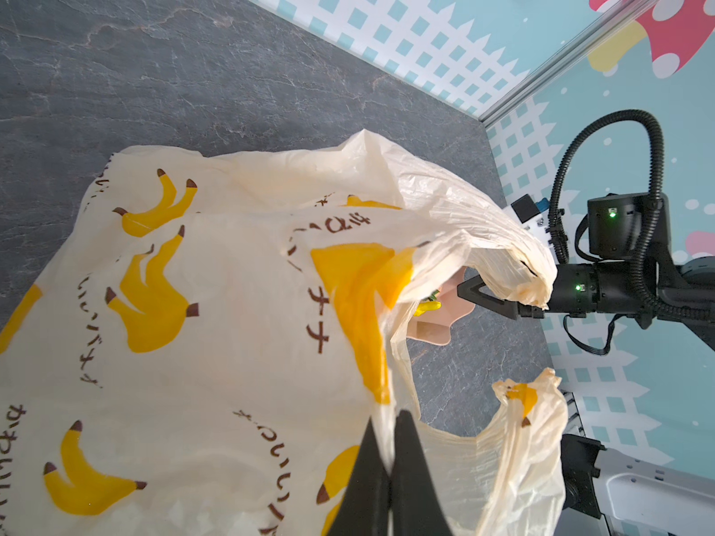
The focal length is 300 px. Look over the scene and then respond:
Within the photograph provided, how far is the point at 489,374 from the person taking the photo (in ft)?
1.775

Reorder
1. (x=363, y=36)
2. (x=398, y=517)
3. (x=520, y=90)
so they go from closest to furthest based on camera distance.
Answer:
(x=398, y=517) → (x=363, y=36) → (x=520, y=90)

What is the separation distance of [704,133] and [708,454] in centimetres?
55.0

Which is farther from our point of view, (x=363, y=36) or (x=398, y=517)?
(x=363, y=36)

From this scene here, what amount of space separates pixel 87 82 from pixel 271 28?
27.6 centimetres

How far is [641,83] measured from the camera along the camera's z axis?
557 mm

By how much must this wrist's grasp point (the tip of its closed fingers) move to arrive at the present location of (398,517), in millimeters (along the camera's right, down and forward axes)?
(-1, -1, -34)

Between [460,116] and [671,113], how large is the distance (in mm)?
429

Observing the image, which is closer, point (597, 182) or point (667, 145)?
point (667, 145)

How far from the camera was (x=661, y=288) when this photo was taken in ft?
0.872

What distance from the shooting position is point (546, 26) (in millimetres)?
612

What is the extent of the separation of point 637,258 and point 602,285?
0.041 metres

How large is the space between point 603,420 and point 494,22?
0.845 meters

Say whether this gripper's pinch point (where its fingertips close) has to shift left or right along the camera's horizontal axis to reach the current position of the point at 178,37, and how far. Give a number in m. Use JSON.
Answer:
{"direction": "left", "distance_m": 0.236}

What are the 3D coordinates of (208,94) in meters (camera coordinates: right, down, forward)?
(-0.189, -0.209, 0.401)

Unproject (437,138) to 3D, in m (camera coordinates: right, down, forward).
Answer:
(0.187, -0.280, 0.667)

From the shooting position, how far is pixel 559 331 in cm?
69.7

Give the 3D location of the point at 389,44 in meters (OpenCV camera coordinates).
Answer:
(0.070, -0.439, 0.614)

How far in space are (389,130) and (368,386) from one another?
0.576 meters

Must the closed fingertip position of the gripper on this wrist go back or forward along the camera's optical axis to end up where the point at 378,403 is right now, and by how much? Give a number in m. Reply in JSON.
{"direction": "back", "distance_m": 0.018}

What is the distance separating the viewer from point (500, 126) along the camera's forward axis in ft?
2.736

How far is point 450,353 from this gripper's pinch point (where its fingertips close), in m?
0.445

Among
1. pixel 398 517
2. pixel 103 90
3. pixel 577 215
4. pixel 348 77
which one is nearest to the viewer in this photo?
pixel 398 517

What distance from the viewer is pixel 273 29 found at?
0.490 m

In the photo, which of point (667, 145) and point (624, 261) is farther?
point (667, 145)

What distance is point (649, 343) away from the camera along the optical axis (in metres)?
0.556

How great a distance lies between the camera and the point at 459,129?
73.5 centimetres
